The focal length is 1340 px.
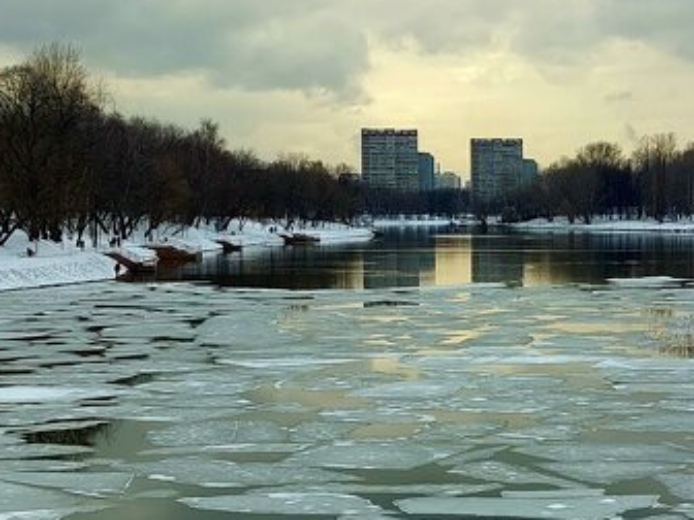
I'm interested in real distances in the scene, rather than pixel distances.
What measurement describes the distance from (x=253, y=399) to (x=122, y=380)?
330 centimetres

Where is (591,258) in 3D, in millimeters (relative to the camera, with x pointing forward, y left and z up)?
(70213, -13078, 36)

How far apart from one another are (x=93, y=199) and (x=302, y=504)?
64573 mm

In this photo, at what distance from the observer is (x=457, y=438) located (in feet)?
46.3

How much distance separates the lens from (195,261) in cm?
7636

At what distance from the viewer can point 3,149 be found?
6494 centimetres

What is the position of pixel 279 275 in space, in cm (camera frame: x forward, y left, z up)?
(5555, 261, -68)

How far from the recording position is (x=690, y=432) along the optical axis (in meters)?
14.2

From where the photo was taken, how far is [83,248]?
66155mm

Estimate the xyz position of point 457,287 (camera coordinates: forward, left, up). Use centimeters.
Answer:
(4460, -376, -95)

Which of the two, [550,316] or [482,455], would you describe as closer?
[482,455]

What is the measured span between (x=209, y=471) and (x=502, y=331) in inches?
610

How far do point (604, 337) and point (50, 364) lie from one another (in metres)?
10.2

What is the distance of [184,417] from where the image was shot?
16.2 meters

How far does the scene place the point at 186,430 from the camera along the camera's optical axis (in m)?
15.2

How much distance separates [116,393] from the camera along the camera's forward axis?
1877 cm

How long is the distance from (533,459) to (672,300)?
23.9 meters

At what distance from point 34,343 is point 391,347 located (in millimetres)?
7368

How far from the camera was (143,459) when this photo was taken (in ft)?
44.0
